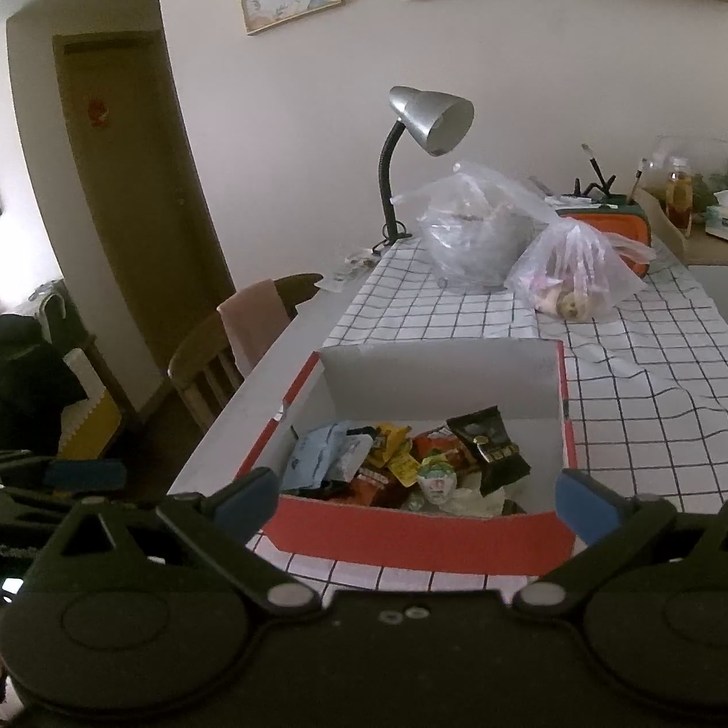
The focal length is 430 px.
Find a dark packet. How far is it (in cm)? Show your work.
Pixel: (483, 433)
Edge pixels: (472, 413), (507, 484)
Span in the image = √((507 - 472)² + (484 - 413)²) = 79 px
Actual span ≈ 7.4 cm
Depth = focal length · actual span / span in the image = 430 · 7.4 / 79 = 40.3 cm
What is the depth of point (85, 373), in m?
1.487
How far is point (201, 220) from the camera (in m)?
2.460
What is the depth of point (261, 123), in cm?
102.1
